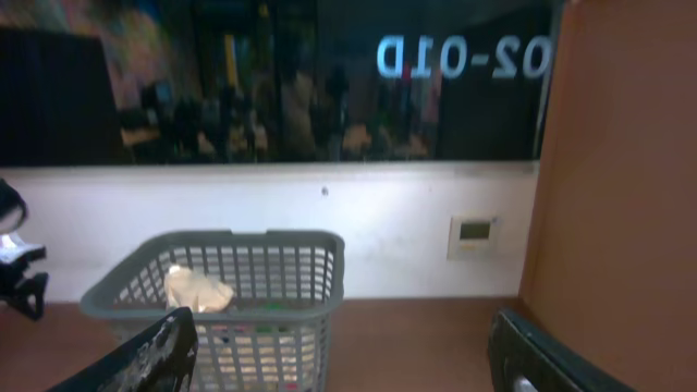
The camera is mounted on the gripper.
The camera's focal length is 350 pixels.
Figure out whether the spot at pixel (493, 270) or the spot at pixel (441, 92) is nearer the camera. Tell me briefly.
Going with the spot at pixel (441, 92).
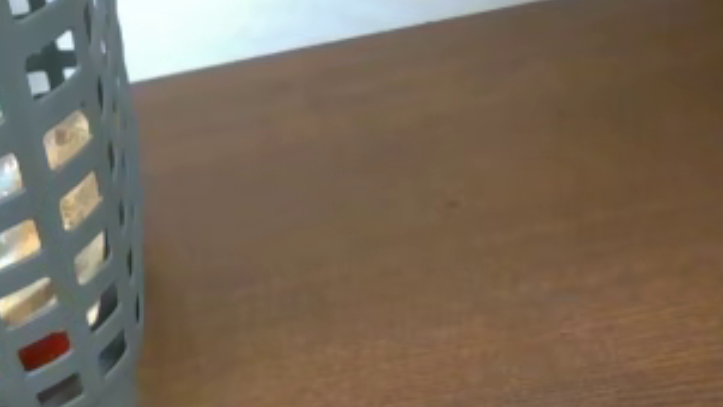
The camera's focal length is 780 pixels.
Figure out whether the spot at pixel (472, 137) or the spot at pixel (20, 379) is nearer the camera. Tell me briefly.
Going with the spot at pixel (20, 379).
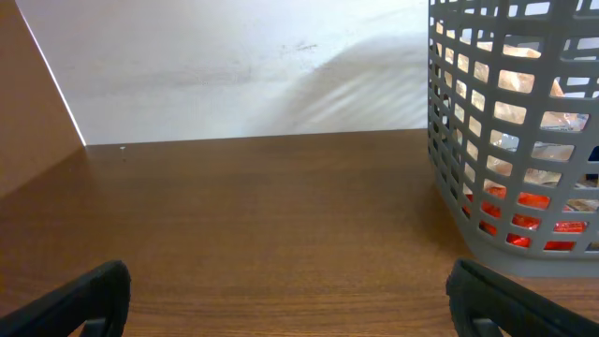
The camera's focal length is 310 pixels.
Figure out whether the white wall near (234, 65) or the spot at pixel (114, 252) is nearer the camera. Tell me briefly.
Going with the spot at pixel (114, 252).
